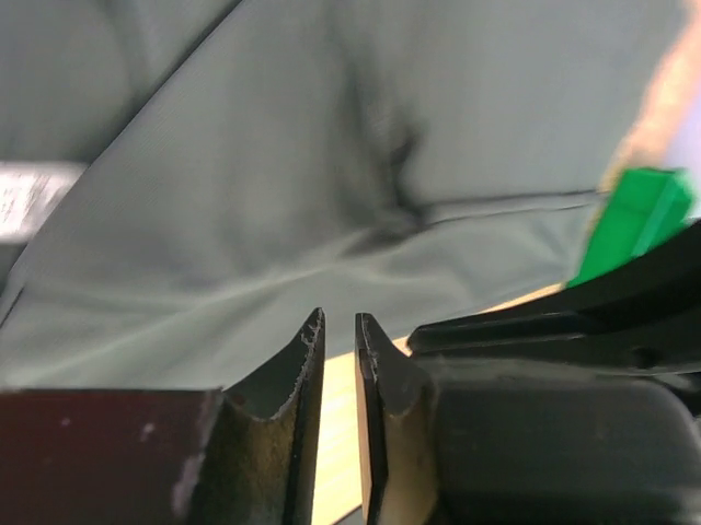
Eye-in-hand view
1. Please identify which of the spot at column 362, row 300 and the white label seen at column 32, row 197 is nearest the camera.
the white label seen at column 32, row 197
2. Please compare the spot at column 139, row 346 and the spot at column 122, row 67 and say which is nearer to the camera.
the spot at column 122, row 67
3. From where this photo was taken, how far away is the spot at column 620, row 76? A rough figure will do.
401 millimeters
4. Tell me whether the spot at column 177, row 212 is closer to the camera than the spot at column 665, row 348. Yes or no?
no
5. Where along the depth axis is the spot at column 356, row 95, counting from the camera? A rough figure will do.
203 millimeters
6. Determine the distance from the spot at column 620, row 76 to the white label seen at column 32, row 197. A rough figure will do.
471 millimeters
